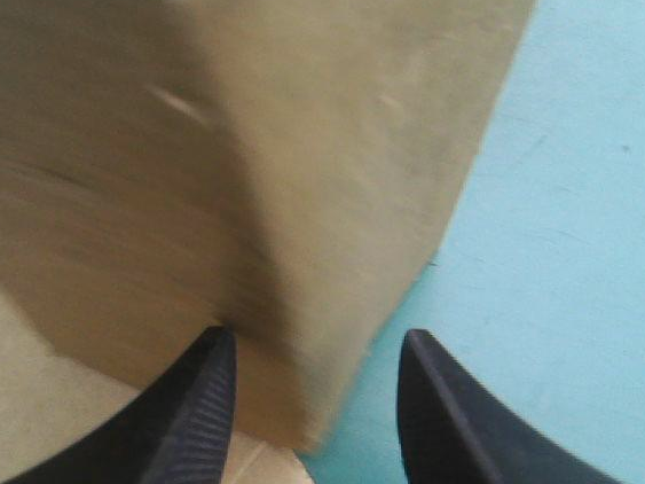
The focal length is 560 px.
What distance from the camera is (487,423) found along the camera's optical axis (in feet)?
0.278

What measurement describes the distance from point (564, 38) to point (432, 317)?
161 millimetres

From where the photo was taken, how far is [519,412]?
21.2cm

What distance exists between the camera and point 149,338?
0.520 feet

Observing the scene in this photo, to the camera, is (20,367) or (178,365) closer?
(178,365)

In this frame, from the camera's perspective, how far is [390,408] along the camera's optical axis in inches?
8.36

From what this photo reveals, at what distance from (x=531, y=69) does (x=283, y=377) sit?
20.7 cm

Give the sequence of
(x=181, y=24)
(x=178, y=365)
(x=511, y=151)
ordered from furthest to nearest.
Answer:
(x=511, y=151), (x=178, y=365), (x=181, y=24)

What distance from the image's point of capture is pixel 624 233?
23.9 centimetres

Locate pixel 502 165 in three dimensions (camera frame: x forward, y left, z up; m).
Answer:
(0.253, -0.080, 0.034)

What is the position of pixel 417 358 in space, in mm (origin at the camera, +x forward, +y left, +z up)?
(104, -17, -21)

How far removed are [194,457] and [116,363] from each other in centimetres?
11.7

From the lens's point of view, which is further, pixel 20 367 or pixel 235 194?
pixel 20 367

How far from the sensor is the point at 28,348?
223mm

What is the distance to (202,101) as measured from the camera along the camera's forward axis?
7.1 cm

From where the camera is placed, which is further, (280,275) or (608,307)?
(608,307)

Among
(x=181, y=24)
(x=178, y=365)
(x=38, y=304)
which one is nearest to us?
(x=181, y=24)

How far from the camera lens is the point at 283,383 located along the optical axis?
14.8 cm

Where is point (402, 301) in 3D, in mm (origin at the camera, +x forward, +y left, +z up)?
(226, -32, -23)

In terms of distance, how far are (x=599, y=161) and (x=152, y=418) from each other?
23.3 centimetres

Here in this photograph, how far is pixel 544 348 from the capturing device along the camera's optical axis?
221 millimetres

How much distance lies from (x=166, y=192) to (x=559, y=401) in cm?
17.8

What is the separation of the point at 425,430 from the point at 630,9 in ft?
0.908
